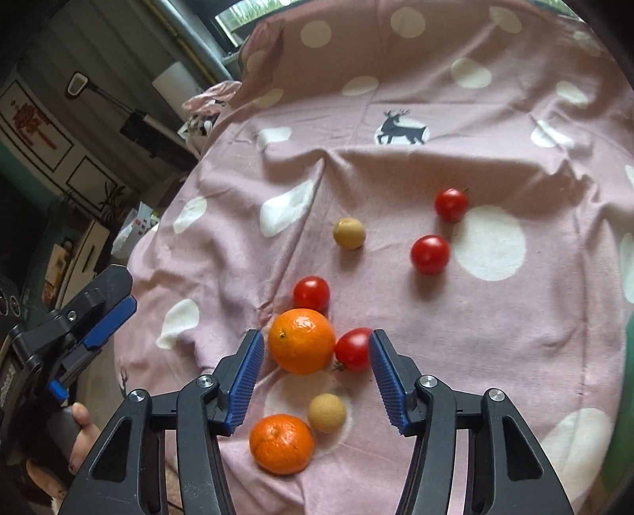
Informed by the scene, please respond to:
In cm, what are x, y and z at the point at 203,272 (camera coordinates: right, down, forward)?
(-13.1, 0.1, 26.4)

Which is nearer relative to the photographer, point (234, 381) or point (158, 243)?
point (234, 381)

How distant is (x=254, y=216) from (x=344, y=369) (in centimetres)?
18.1

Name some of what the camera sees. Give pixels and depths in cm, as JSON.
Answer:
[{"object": "tan fruit", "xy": [327, 412], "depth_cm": 13.3}, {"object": "red tomato", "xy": [355, 349], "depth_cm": 14.5}]

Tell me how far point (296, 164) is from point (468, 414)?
0.854 ft

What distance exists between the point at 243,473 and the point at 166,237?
1.124 ft

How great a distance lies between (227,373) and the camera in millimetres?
82

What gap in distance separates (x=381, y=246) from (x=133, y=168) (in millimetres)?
2124

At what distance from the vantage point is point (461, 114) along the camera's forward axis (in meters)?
0.222

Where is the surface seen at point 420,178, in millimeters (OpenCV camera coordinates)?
(92, -82, 191)

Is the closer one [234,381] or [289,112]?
[234,381]

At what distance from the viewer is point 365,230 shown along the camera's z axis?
208 millimetres

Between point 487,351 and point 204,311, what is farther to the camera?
point 204,311

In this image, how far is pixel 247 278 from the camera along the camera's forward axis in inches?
8.38

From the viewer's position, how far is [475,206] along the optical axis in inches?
6.84

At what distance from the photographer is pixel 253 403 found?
0.156m

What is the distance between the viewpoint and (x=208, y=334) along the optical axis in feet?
0.667

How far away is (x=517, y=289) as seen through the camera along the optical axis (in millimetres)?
134
